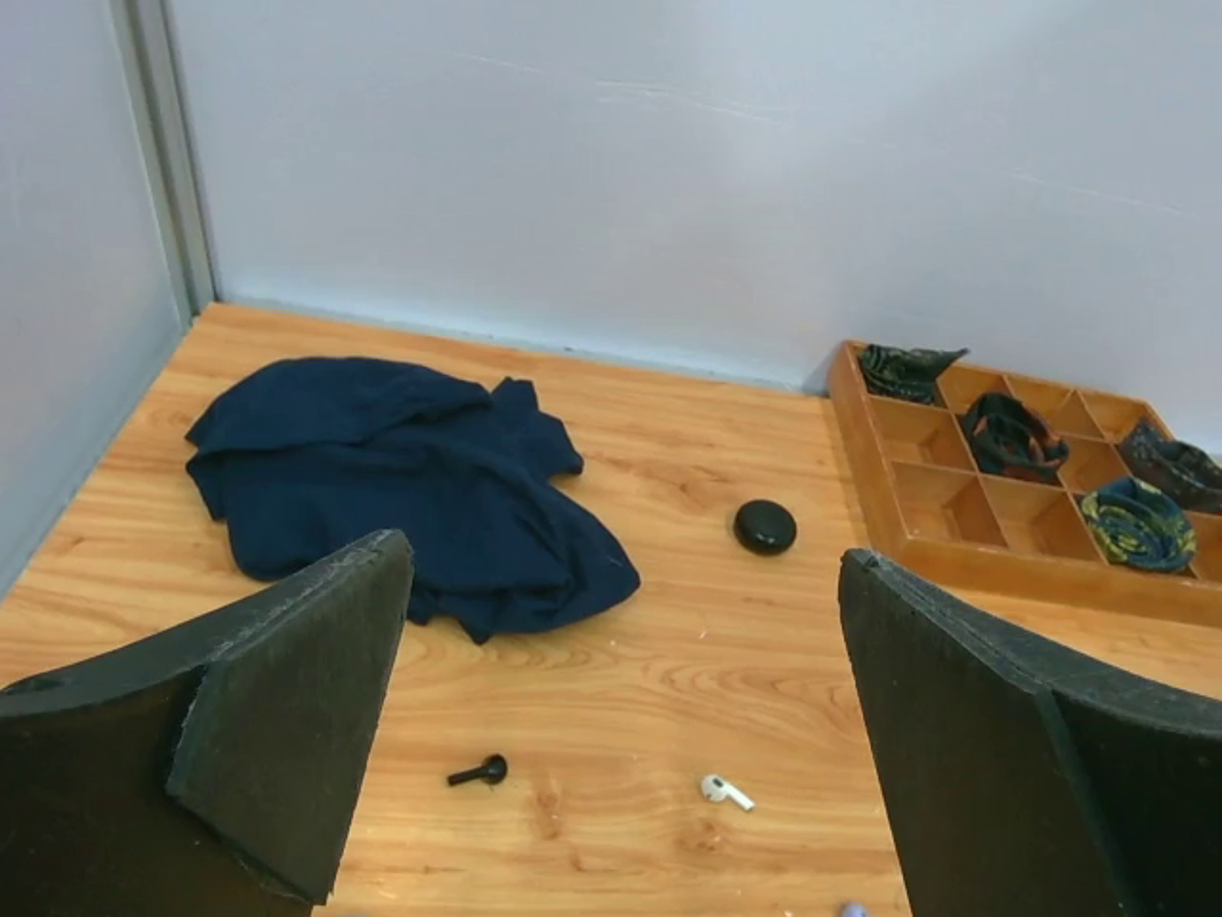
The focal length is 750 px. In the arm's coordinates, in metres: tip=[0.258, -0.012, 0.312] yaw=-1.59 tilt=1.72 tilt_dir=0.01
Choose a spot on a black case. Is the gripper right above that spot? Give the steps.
Black case: pixel (766, 526)
Going straight down, the gripper lands: below the picture
Error right in the picture ≈ 0.162 m
Error up in the picture ≈ 0.301 m
Picture right, in the arm's axes = (cos(yaw), sin(yaw)) = (cos(-1.59), sin(-1.59)) = (-0.019, -1.000)
Picture up, in the arm's axes = (-sin(yaw), cos(yaw)) = (1.000, -0.019)
Move = error right × picture right + error up × picture up = 0.162 × (-0.019, -1.000) + 0.301 × (1.000, -0.019) = (0.298, -0.168) m
Goal = tip + move = (0.258, -0.012) + (0.298, -0.168) = (0.556, -0.180) m
Length of the move = √(0.298² + (-0.168)²) = 0.342 m
Lined up (within 0.02 m)? 0.342 ≥ 0.02, so no
